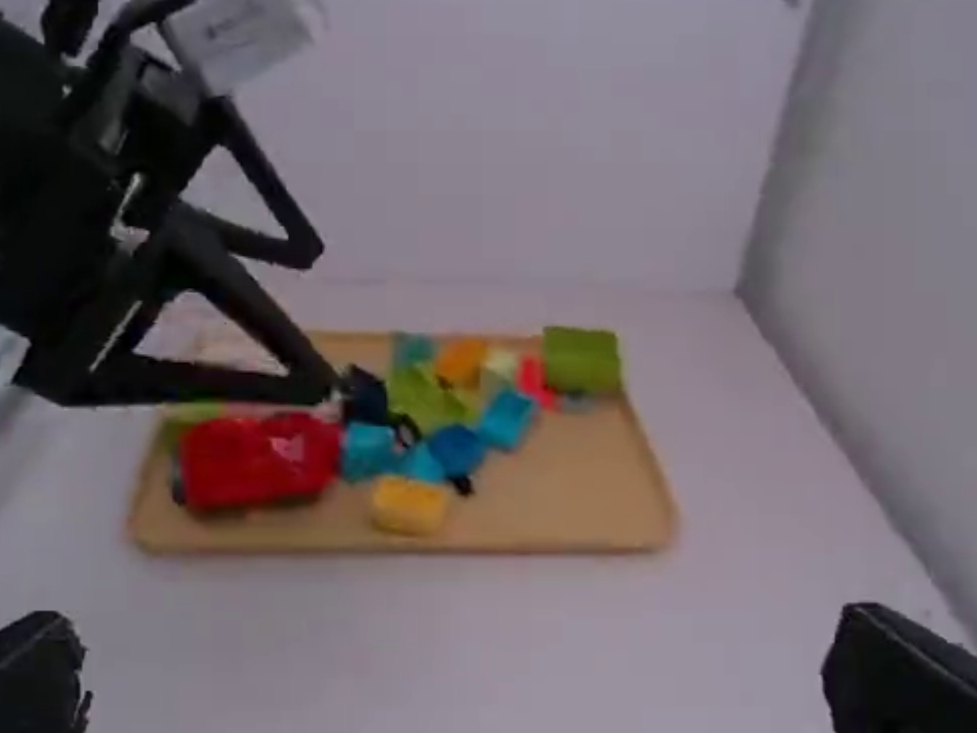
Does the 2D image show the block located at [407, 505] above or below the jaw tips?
above
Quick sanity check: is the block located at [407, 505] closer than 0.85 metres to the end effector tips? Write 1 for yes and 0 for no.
1
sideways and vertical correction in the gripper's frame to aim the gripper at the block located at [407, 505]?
0.033 metres to the left, 0.240 metres down
